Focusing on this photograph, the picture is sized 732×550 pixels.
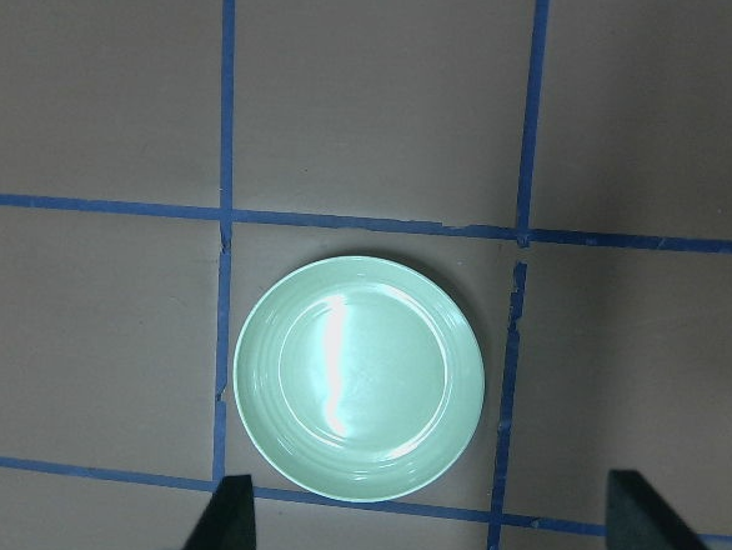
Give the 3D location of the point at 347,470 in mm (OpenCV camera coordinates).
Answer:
(-15, 167, 494)

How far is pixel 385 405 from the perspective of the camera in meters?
0.486

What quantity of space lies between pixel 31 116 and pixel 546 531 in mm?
561

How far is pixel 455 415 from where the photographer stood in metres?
0.475

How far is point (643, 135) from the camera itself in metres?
0.436

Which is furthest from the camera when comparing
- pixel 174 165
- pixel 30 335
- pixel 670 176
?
pixel 30 335

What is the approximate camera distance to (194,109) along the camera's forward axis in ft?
1.563

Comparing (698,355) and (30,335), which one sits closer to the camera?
(698,355)

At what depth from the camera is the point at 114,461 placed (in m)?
0.529

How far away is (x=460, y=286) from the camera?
46.9 cm

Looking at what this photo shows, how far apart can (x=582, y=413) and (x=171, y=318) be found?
35.6 centimetres

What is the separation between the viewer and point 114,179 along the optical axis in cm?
49.3

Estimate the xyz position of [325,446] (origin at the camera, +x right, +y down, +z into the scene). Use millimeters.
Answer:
(-35, 147, 496)

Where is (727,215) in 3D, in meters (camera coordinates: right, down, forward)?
(0.279, -0.046, 0.437)

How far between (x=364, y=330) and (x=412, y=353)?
0.044 m

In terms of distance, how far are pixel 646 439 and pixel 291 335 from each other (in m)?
0.305

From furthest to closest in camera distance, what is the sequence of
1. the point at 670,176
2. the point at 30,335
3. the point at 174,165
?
the point at 30,335 → the point at 174,165 → the point at 670,176

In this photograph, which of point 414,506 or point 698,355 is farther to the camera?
point 414,506

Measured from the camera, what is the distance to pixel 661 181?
0.439m

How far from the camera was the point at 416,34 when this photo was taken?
447 mm

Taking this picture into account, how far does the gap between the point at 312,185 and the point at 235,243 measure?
0.082 metres

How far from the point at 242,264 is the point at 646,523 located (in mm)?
406

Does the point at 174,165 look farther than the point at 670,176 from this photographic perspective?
Yes
